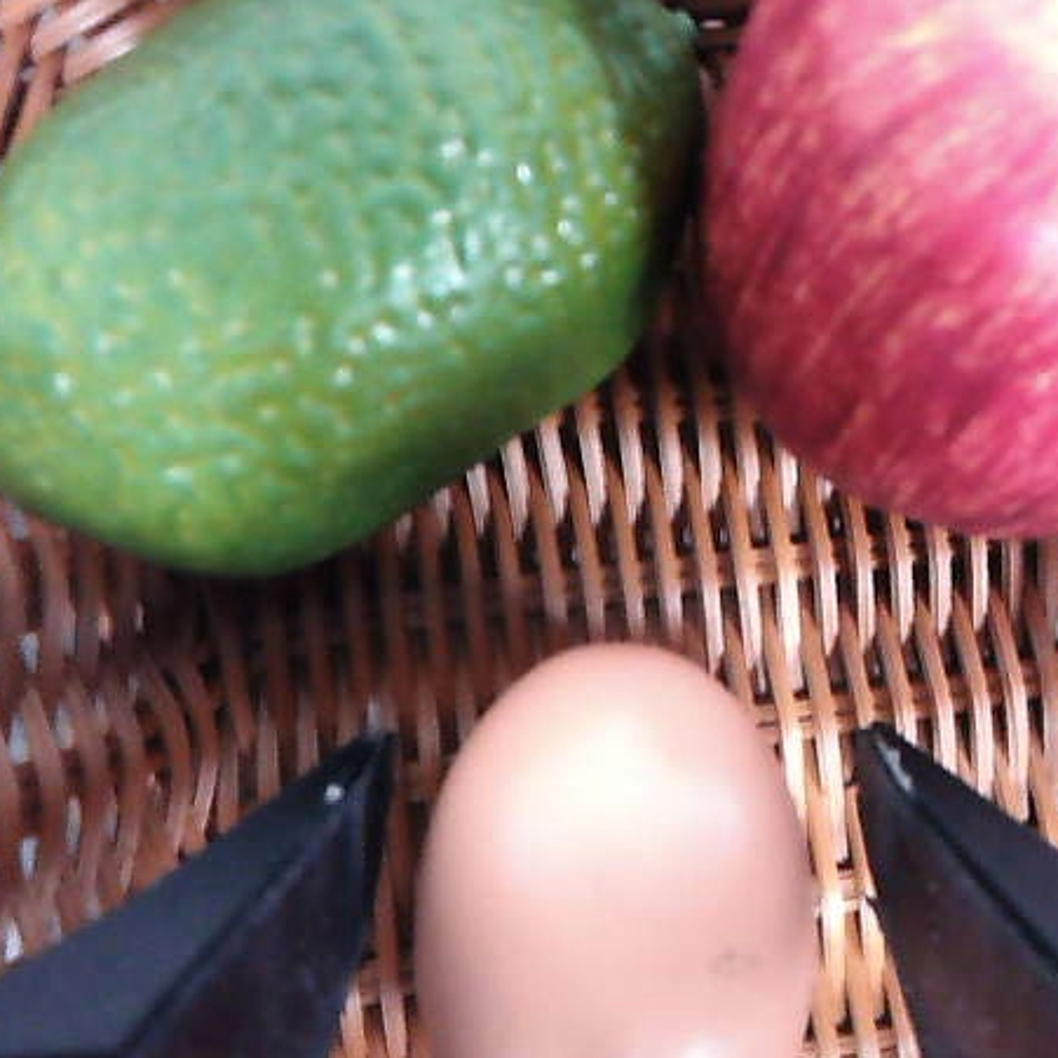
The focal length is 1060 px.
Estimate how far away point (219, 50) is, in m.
0.09
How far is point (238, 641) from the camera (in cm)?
13.8
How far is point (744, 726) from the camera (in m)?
0.11
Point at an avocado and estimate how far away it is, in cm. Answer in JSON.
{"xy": [357, 221], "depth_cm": 9.1}
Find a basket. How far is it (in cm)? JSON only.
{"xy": [80, 709], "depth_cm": 12.1}
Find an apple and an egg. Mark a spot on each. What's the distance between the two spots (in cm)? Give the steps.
Apple: pixel (1031, 221), depth ≈ 8.0 cm
Egg: pixel (618, 885), depth ≈ 10.0 cm
Gap across the image ≈ 6.5 cm
Depth gap = 10.0 - 8.0 = 2.0 cm
Distance = √(gap across the image² + depth gap²) = √(6.5² + 2.0²) = 6.8 cm
